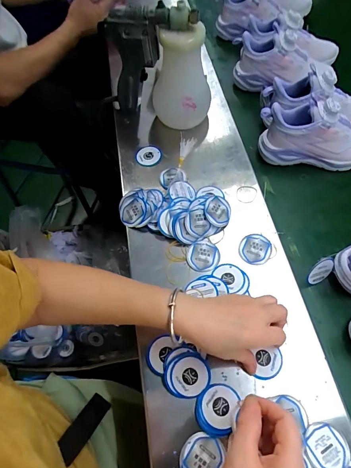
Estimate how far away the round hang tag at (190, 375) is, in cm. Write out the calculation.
Edges: (164, 375), (210, 375)
Physical size ≈ 5.8 cm
Size in the image = 210 - 164 = 46 px
Focal length ≈ 300 px
Depth = focal length · physical size / size in the image = 300 · 5.8 / 46 = 37.8 cm
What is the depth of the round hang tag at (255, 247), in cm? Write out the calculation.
Edges: (238, 249), (272, 249)
Physical size ≈ 5.2 cm
Size in the image = 272 - 238 = 34 px
Depth = focal length · physical size / size in the image = 300 · 5.2 / 34 = 45.9 cm
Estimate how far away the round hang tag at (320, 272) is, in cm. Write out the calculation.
Edges: (332, 257), (309, 284)
Physical size ≈ 5.3 cm
Size in the image = √((332 - 309)² + (284 - 257)²) = 35 px
Depth = focal length · physical size / size in the image = 300 · 5.3 / 35 = 45.4 cm
